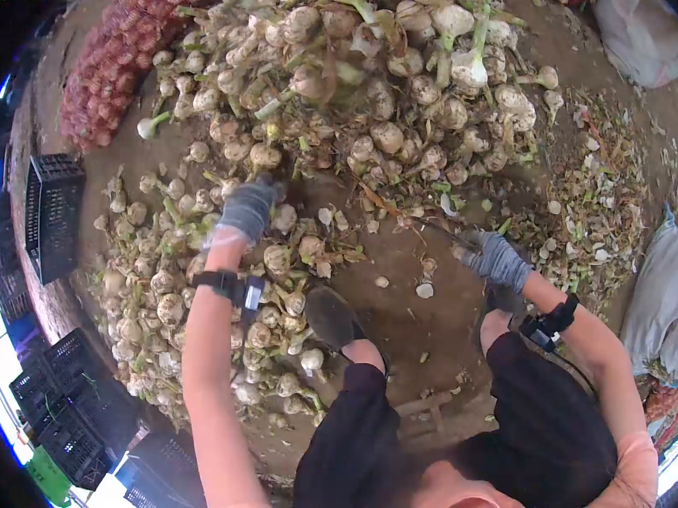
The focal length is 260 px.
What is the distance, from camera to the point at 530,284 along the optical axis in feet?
0.962

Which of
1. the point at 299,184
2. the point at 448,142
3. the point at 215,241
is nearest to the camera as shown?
the point at 215,241

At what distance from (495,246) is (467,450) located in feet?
1.408

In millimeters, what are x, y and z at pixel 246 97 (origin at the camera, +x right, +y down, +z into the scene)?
(-139, -226, 312)

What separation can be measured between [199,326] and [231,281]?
8.3 cm

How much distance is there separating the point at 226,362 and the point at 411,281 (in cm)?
36.5

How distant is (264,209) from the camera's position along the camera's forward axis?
38.3cm

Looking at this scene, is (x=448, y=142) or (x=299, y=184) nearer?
(x=448, y=142)

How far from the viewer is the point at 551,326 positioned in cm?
27.2

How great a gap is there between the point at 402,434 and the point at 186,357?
2.071ft

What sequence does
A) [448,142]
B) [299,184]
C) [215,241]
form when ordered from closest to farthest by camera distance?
[215,241] → [448,142] → [299,184]

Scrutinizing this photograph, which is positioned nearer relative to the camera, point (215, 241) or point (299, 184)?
point (215, 241)

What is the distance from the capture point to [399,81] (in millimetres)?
306

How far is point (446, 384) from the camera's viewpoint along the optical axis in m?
0.546

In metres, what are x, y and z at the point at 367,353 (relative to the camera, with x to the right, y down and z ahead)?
(0.052, 0.191, 0.474)

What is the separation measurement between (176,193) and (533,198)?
75.5 centimetres

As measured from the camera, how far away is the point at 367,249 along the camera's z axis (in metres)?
0.493

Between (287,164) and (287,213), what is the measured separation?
0.318 feet

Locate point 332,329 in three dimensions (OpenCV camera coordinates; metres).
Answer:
(-0.014, 0.146, 0.493)

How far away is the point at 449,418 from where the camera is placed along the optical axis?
1.791 ft

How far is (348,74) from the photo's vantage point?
25.9 centimetres

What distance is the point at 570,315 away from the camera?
0.246 meters
